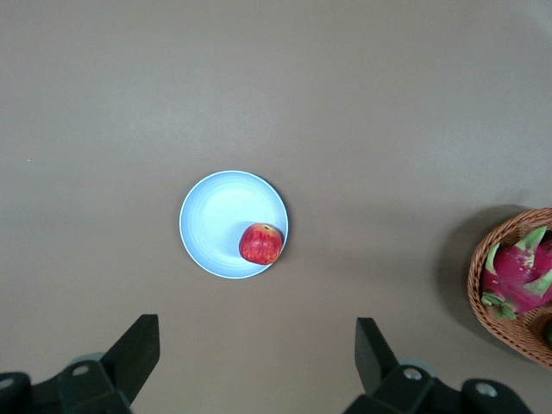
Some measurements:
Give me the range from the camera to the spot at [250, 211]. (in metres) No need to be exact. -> I'd say 0.62 metres.
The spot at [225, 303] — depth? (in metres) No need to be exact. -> The depth is 0.65 metres.
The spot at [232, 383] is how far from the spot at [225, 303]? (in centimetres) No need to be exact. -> Straight line: 17 centimetres.
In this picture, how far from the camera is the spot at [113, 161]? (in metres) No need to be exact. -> Roughly 0.63 metres.
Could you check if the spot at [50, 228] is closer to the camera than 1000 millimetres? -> Yep
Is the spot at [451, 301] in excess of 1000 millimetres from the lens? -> Nope
